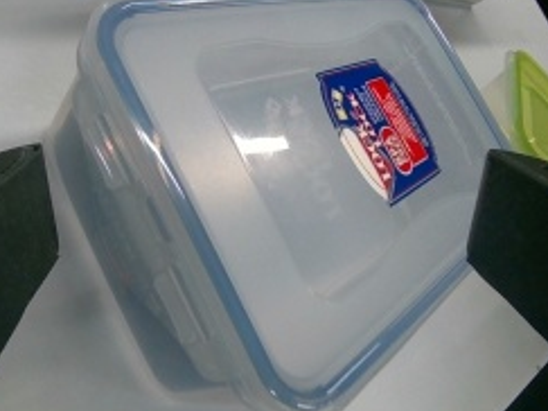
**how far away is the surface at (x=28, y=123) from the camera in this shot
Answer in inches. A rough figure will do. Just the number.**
7

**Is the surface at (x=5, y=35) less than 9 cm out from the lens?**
no

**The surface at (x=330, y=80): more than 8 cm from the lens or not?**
yes

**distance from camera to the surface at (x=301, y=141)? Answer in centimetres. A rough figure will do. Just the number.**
15

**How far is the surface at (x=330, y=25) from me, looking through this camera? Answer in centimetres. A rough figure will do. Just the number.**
18

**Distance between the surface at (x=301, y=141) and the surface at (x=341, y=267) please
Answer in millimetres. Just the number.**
40

